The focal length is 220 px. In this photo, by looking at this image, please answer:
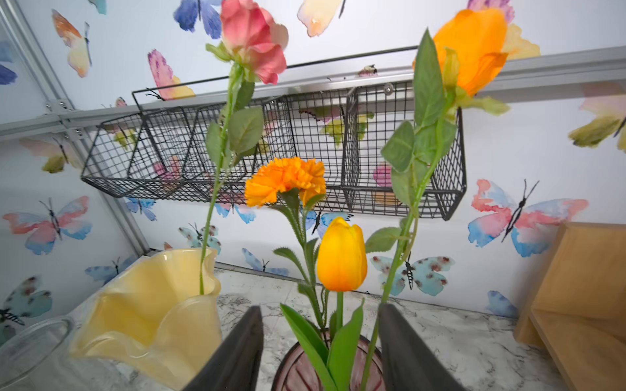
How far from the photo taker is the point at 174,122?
1.518ft

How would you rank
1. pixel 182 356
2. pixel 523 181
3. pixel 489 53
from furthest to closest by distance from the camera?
pixel 523 181
pixel 182 356
pixel 489 53

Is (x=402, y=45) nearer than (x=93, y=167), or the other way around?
(x=402, y=45)

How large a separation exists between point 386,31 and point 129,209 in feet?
2.659

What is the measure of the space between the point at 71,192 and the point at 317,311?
2.482 feet

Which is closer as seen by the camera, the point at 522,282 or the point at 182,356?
the point at 182,356

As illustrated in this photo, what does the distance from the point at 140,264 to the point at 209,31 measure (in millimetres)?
367

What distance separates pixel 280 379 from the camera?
0.596ft

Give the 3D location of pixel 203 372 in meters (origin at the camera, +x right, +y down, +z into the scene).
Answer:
(-0.030, 0.046, 0.062)

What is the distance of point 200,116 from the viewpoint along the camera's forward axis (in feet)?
1.424

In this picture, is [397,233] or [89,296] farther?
[89,296]

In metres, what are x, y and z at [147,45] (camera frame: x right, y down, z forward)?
(-0.321, -0.271, 0.429)

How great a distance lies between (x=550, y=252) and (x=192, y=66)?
2.136 feet

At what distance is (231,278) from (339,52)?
0.536 m

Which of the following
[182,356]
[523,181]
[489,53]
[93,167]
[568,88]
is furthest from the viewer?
[93,167]

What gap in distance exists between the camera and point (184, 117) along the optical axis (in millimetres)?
426

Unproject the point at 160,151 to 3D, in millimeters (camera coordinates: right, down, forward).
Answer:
(-352, -95, 514)

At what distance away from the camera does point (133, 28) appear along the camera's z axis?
42.1 cm

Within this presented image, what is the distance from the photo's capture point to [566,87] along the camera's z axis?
278 millimetres

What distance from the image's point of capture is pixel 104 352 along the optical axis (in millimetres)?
215

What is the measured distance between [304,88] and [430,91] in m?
0.221

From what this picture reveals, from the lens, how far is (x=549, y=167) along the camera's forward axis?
0.317m

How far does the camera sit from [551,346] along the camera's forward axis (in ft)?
0.965
